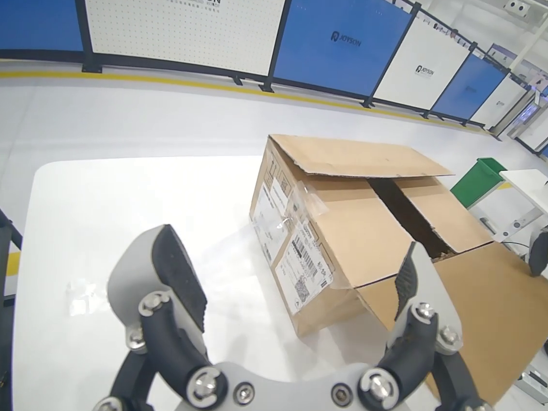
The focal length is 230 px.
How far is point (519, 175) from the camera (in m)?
1.369
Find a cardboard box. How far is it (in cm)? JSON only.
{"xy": [337, 210], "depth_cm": 26.7}
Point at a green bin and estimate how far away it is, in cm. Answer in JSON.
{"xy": [483, 177], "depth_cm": 171.8}
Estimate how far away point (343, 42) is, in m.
2.344
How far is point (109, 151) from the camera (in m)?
1.268
